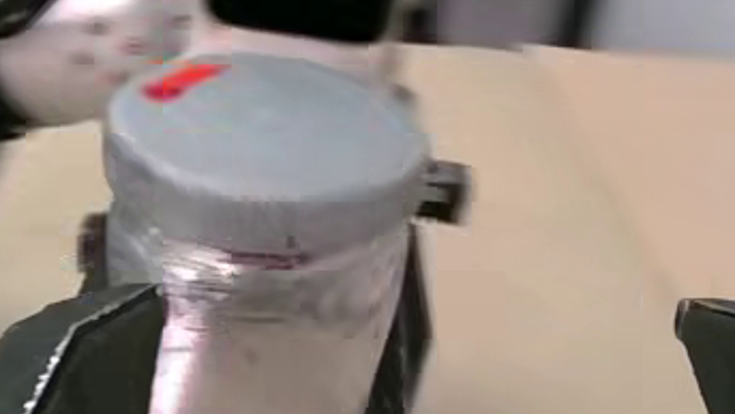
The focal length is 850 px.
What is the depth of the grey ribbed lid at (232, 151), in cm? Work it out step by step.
Real size ≈ 4.7 cm
Edges: (108, 140), (422, 169)
Size in the image = √((422 - 108)² + (169 - 140)²) = 315 px
Distance from the camera = focal length × real size / size in the image = 850 × 4.7 / 315 = 12.7 cm
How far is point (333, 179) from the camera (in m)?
0.122
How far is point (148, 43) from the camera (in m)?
0.264
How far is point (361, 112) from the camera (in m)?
0.140
